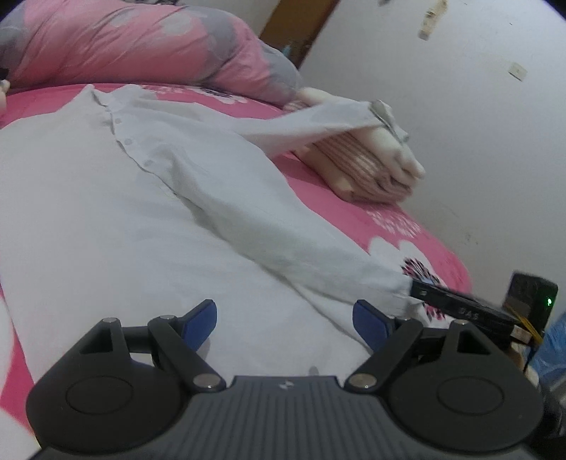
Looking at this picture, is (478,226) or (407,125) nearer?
(478,226)

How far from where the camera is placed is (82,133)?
25.9 centimetres

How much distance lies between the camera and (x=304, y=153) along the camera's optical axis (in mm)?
562

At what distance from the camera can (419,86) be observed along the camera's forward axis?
1148 millimetres

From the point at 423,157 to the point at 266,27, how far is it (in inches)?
82.33

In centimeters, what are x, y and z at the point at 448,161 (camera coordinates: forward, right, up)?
(110.8, 83.1, 40.5)

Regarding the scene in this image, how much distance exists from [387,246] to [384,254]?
35 millimetres

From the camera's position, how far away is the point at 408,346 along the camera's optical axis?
0.251 feet

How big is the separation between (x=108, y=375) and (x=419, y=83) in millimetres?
1643

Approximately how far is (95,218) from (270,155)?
1.059ft

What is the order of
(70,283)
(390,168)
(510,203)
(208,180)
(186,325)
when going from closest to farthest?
(186,325)
(70,283)
(208,180)
(390,168)
(510,203)

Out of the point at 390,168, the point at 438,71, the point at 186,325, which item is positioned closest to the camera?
the point at 186,325

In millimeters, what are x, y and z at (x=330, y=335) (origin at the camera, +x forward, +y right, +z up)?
(221, 41, -83)

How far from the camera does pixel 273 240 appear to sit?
252mm

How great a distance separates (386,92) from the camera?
1311 mm

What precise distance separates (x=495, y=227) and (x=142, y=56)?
4.867 ft

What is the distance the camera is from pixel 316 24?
1569mm

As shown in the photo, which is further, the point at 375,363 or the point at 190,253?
the point at 190,253

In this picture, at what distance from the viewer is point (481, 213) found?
1.008 metres

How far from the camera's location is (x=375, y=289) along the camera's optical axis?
25.1 cm

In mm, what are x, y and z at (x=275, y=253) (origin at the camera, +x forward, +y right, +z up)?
(250, -9, -12)

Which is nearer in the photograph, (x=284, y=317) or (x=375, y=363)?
(x=375, y=363)

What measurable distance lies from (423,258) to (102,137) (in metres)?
0.582
